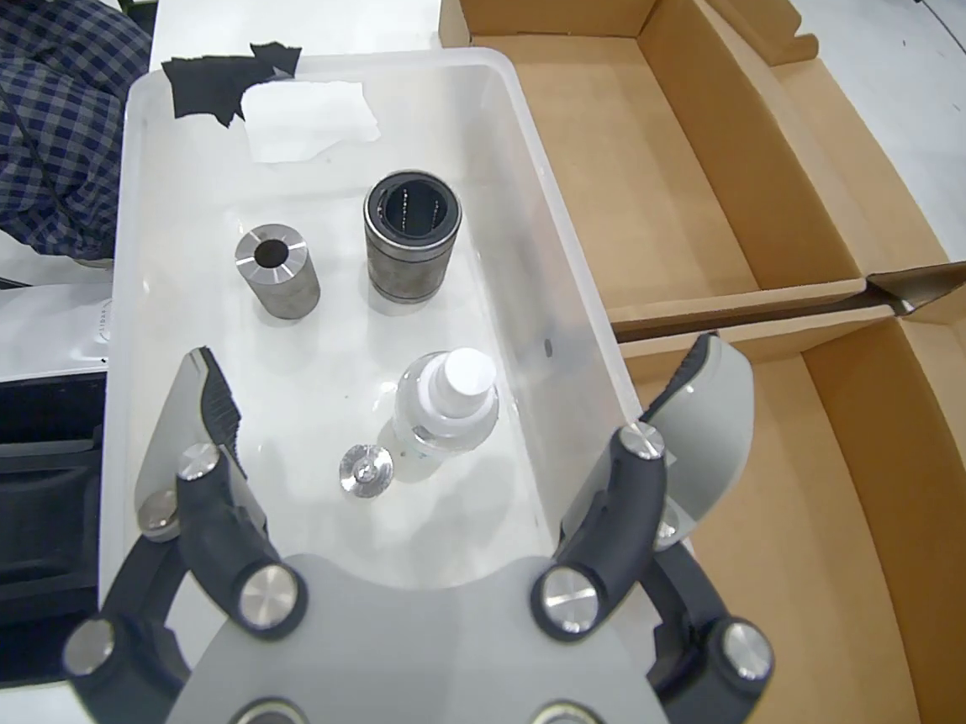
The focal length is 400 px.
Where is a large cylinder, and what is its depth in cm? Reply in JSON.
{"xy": [412, 240], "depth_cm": 20.5}
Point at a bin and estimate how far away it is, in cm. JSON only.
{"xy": [565, 246], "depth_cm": 18.1}
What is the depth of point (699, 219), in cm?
31.5
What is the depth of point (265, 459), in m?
0.23
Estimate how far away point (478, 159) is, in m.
0.27
